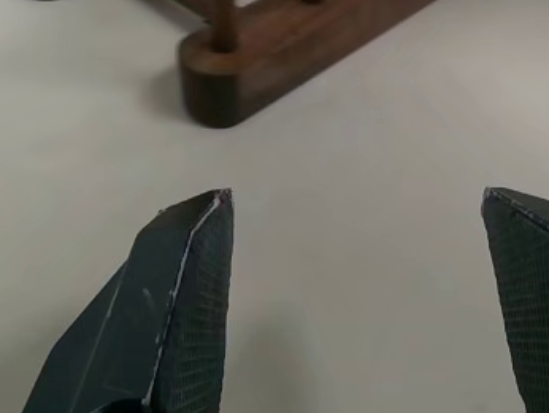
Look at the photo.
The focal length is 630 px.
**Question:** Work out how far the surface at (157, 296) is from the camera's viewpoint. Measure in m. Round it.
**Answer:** 0.07 m

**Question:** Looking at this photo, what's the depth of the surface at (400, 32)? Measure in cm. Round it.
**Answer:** 22 cm

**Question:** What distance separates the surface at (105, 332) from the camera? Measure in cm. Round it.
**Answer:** 7 cm

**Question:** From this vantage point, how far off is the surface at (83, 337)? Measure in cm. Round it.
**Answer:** 7 cm

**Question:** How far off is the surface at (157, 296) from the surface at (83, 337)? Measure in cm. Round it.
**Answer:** 1 cm

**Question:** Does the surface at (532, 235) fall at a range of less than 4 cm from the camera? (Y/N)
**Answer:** N

